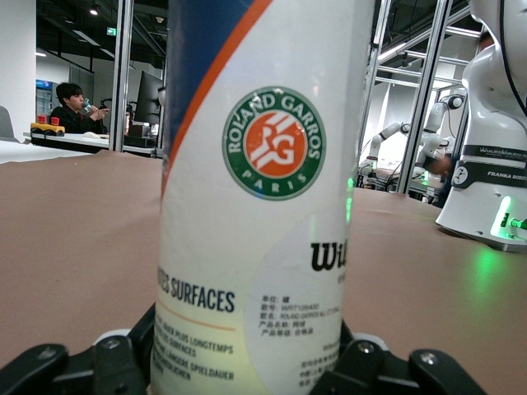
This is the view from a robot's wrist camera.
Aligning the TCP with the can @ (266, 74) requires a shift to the right.
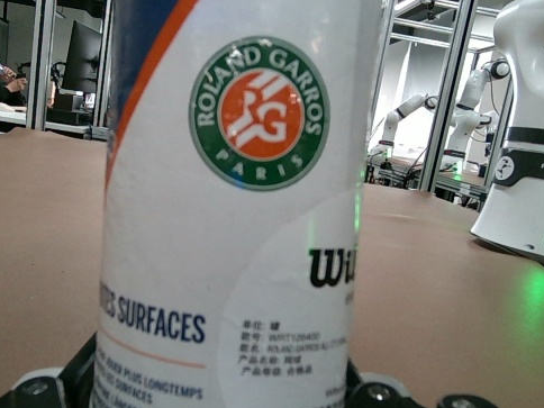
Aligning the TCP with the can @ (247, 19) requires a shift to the right.
